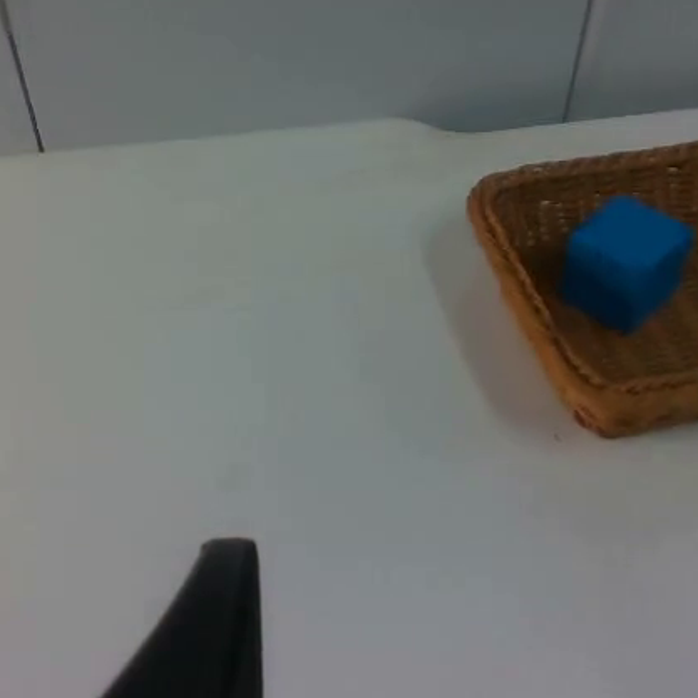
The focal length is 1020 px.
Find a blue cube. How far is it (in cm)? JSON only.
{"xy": [625, 260], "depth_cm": 56.3}
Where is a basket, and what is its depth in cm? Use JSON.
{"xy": [615, 387], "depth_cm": 50.7}
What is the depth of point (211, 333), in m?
0.62
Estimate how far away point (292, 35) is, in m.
0.70
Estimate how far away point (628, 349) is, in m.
0.59
